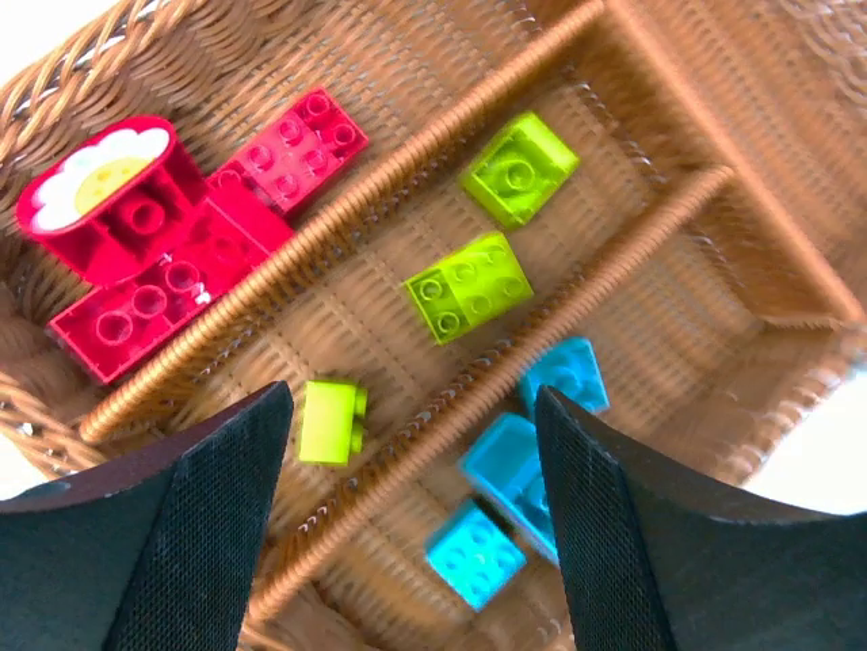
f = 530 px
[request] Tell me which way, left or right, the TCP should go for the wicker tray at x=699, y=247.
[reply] right
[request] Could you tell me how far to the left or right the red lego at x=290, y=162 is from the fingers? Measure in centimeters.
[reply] left 5.5
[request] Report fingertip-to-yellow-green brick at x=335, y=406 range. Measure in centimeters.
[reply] 7.1
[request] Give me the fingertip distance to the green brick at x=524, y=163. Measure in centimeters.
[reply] 12.8
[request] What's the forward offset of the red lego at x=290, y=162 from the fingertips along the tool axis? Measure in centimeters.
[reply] 11.2
